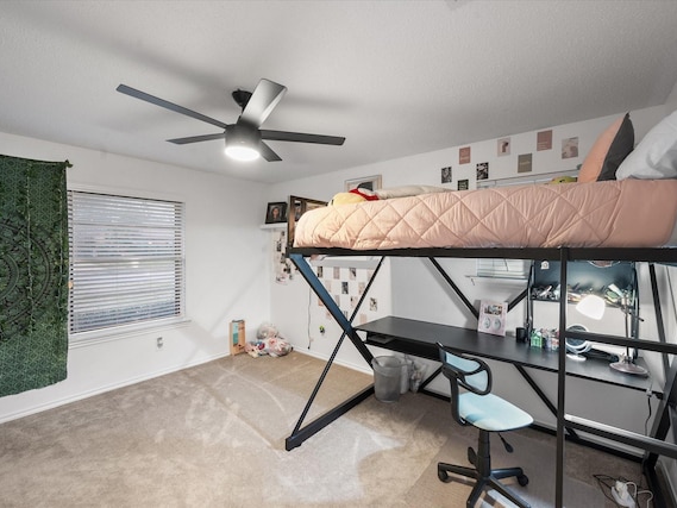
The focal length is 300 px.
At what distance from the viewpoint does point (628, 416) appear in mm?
2017

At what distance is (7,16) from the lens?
121 centimetres

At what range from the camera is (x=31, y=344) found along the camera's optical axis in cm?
248

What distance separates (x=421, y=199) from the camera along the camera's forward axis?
147 centimetres

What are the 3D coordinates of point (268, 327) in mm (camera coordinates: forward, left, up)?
(4211, 998, -1046)

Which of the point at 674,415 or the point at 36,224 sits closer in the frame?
the point at 674,415

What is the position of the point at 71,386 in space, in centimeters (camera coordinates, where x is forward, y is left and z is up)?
(276, 248, -123)

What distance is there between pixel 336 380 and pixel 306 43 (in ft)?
9.66

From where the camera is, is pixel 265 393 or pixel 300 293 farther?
pixel 300 293

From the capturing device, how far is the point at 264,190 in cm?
437

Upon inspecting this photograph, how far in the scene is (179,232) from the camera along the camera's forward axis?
3545 mm

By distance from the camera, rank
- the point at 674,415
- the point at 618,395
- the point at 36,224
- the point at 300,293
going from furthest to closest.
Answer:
the point at 300,293
the point at 36,224
the point at 618,395
the point at 674,415

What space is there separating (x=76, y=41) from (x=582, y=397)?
3.68 m

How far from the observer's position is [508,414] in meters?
1.66

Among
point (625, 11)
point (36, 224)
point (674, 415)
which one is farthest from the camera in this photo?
point (36, 224)

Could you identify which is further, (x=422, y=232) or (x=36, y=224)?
(x=36, y=224)

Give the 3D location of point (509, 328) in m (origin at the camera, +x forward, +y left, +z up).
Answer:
(2.44, -1.40, -0.61)

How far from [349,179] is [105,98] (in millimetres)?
2299

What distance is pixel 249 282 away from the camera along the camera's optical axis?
13.8ft

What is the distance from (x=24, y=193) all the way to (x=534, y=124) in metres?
4.11

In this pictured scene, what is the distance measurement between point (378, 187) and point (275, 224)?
155 centimetres

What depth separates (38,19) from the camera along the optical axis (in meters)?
1.23

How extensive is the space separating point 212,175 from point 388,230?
9.90 feet
